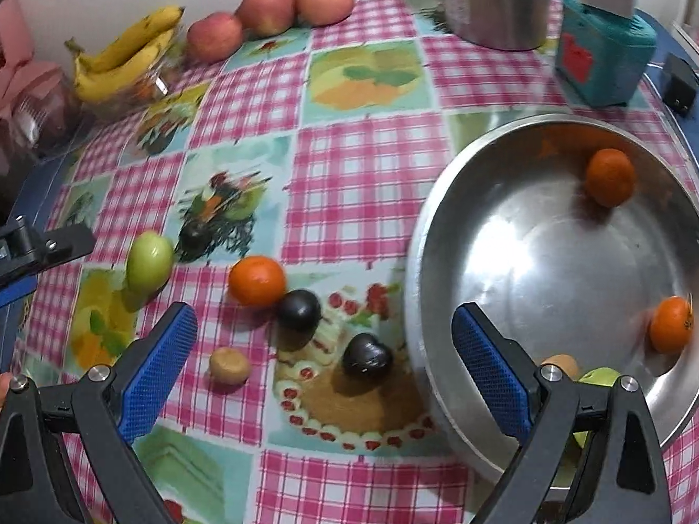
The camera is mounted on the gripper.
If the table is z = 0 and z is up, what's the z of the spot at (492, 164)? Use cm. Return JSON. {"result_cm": 2.2}
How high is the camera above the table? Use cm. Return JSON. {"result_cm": 19.1}
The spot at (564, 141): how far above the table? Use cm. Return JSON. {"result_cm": 2.2}
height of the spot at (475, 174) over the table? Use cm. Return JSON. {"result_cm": 2.4}
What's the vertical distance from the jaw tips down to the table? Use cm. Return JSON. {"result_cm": 6.5}
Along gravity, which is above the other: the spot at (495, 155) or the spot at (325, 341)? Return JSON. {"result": "spot at (495, 155)"}
